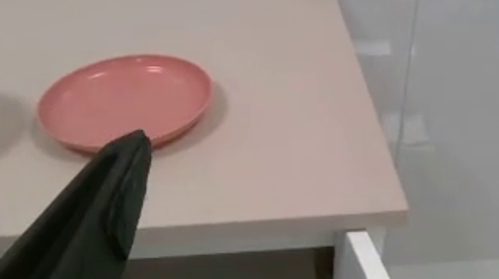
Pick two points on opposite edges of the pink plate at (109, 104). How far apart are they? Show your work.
Physical size ≈ 16.9 cm
Edge pixels: (36, 112), (212, 95)
Size in pixels = √((212 − 36)² + (112 − 95)²) = 177 px
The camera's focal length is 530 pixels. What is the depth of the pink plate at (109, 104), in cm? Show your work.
Depth = focal length × physical size ÷ size in pixels = 530 × 16.9 ÷ 177 = 50.6 cm
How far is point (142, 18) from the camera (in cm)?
70.5
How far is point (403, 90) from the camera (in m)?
1.074
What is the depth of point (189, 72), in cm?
56.0
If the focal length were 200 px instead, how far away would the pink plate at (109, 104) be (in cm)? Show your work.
Depth = focal length × physical size ÷ size in pixels = 200 × 16.9 ÷ 177 = 19.1 cm
